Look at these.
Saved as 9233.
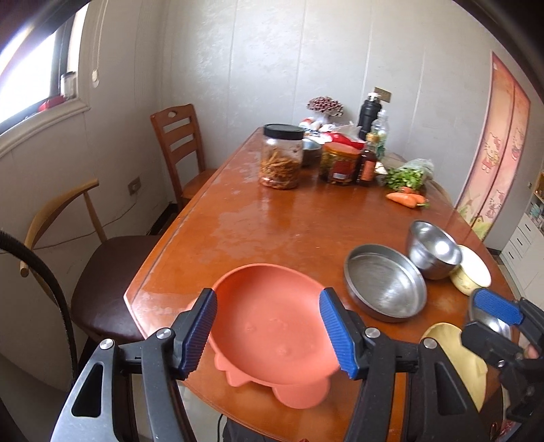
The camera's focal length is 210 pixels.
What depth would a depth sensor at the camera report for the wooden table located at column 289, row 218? 0.387 m
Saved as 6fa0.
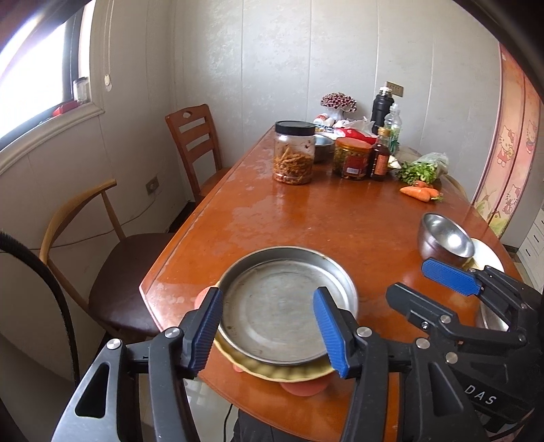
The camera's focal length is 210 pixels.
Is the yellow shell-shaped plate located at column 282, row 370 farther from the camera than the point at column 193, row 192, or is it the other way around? The point at column 193, row 192
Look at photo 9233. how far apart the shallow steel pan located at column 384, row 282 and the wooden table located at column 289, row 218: 0.204 m
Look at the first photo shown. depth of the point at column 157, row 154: 1.195 m
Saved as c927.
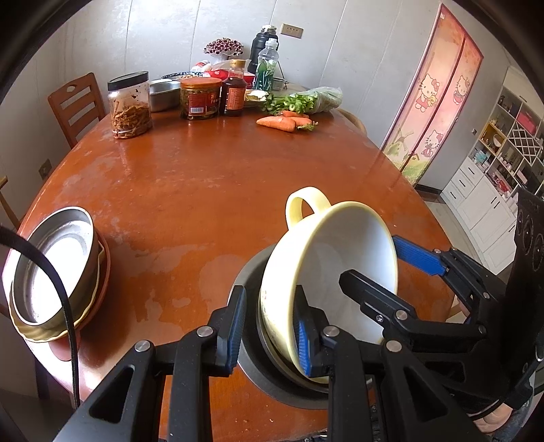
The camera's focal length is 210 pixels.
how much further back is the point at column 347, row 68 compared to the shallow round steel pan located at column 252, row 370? 0.830 m
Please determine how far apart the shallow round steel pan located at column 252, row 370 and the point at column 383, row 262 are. 0.122 m
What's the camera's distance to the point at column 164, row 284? 0.183 m
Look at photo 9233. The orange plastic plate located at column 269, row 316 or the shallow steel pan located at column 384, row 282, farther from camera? The shallow steel pan
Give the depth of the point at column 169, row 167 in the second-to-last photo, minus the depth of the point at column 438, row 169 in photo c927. -0.643 m
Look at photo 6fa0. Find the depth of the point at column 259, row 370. 0.138 m
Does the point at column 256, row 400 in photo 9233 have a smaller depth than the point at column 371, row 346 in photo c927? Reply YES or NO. NO
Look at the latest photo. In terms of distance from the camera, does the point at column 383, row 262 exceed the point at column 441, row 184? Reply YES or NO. NO
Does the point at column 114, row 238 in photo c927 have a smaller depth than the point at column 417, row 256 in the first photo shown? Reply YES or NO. YES
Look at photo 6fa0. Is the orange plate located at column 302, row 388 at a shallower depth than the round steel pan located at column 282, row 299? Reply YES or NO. YES
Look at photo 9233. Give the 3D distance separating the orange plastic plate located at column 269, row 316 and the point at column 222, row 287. 0.061 m
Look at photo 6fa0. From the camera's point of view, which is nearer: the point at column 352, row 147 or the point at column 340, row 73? The point at column 352, row 147
